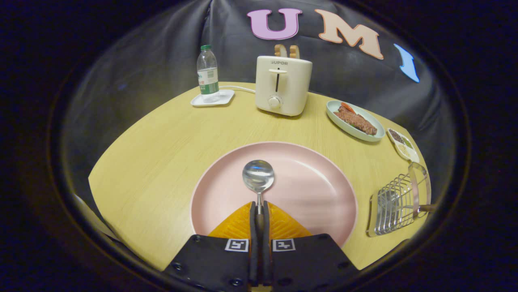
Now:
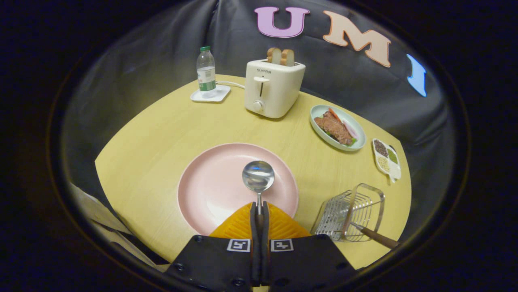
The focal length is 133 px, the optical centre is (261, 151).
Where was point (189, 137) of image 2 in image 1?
[196, 143]
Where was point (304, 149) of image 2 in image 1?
[333, 144]
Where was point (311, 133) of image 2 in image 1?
[333, 128]
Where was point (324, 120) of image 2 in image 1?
[343, 114]
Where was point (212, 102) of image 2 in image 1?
[217, 105]
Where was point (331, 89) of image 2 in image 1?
[333, 86]
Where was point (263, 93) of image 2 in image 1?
[279, 87]
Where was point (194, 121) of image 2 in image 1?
[200, 125]
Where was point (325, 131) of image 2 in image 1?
[349, 123]
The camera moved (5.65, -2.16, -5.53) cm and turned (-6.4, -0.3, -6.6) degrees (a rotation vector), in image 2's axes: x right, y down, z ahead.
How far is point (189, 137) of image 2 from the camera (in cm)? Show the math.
Same point in image 1: (196, 143)
Lens distortion: too large to triangulate
Depth ≈ 30.2 cm
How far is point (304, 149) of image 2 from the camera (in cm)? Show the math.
Same point in image 1: (333, 144)
Lens distortion: too large to triangulate
Depth ≈ 30.6 cm
